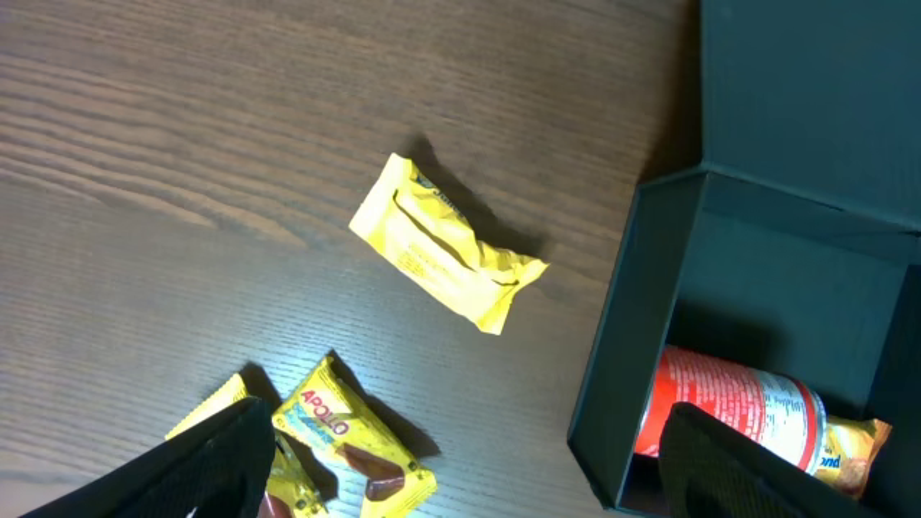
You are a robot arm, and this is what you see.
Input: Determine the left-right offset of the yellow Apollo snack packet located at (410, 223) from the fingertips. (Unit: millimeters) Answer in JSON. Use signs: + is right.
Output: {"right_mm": -31}
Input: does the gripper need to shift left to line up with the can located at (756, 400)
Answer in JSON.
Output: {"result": false}
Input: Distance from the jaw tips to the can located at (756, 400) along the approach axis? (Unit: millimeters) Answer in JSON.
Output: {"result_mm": 120}
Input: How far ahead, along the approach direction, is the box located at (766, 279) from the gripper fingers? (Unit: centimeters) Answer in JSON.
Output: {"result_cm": 20.6}
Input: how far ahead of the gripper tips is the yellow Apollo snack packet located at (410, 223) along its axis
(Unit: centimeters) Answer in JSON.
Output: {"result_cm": 18.3}
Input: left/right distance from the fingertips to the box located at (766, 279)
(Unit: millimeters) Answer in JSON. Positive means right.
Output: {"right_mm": 205}
